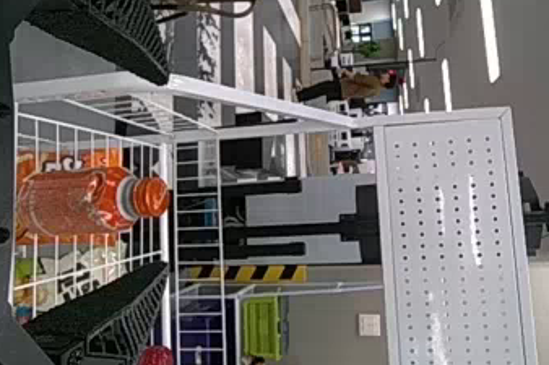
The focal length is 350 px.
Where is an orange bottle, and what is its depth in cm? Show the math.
Location: (91, 201)
Endpoints: (91, 170), (95, 233)
Size in pixels = √((95 - 91)² + (233 - 170)²) = 63 px
Actual size ≈ 5.9 cm
Depth = focal length · actual size / size in pixels = 350 · 5.9 / 63 = 32.8 cm
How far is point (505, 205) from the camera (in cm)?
47.9
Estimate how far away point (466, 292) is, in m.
0.479
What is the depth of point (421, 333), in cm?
48.4
